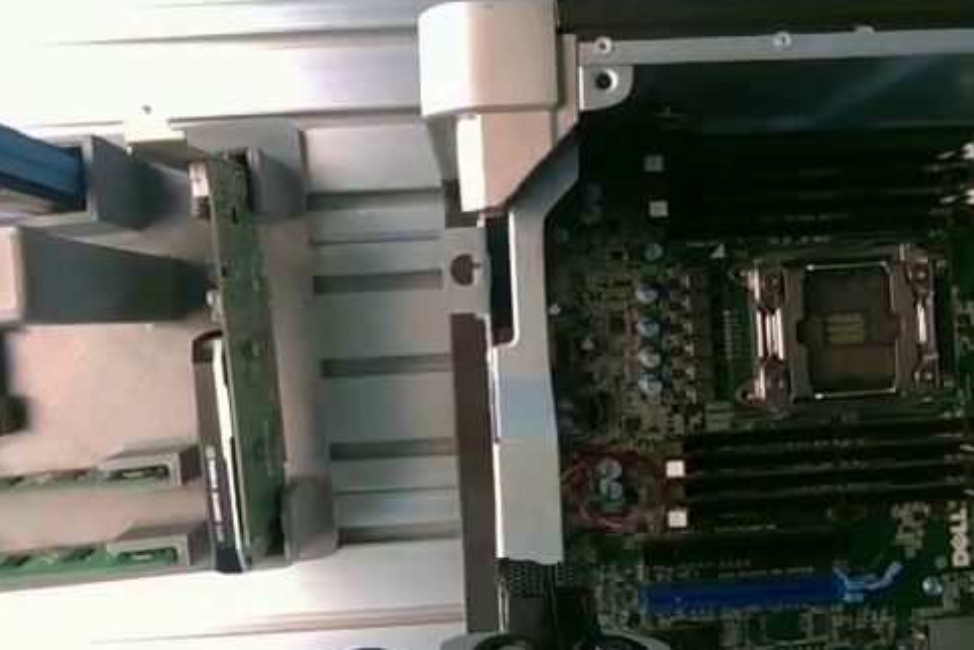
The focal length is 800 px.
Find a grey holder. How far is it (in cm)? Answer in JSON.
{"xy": [29, 286], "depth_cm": 23.5}
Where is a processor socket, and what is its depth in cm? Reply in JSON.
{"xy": [832, 320], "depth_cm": 36.3}
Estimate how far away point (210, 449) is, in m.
0.296
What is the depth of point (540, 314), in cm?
22.8
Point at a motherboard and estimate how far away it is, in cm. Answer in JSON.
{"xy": [812, 377], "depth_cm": 36.2}
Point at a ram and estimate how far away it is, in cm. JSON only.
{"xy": [7, 490], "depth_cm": 34.6}
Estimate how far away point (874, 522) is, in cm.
36.4
